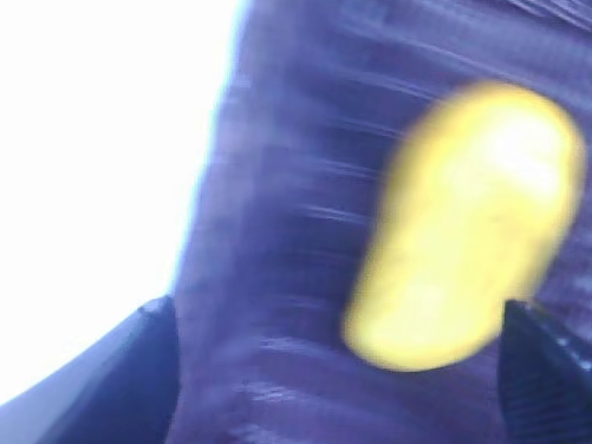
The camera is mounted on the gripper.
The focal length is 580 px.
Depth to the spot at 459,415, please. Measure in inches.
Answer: 11.1
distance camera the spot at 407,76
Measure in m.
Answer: 0.257
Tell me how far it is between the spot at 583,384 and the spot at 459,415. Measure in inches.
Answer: 8.4
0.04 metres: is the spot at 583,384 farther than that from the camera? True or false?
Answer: True
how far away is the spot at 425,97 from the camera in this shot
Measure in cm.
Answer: 25.7
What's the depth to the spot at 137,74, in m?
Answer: 0.264
